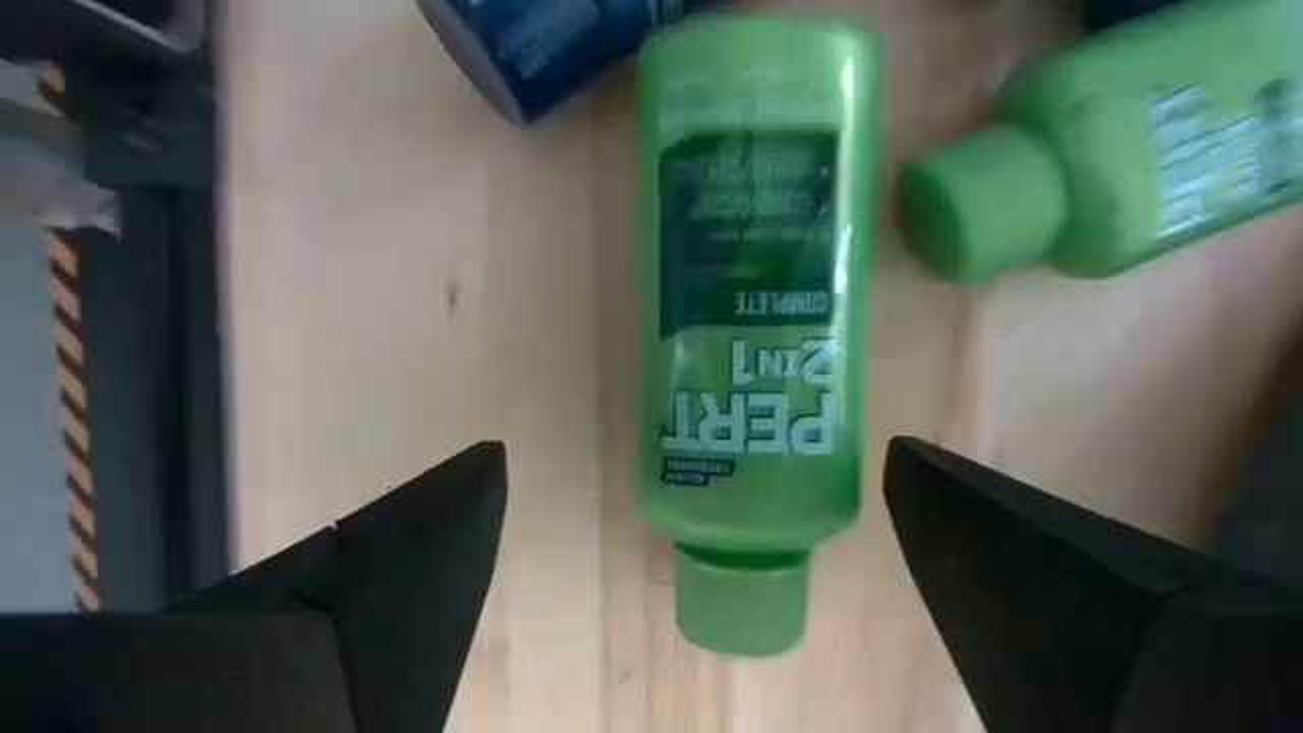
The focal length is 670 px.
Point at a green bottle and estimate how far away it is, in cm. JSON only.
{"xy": [758, 82], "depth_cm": 9.1}
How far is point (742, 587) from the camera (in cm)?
10.2
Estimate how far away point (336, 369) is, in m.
0.12
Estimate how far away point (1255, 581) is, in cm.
6.2
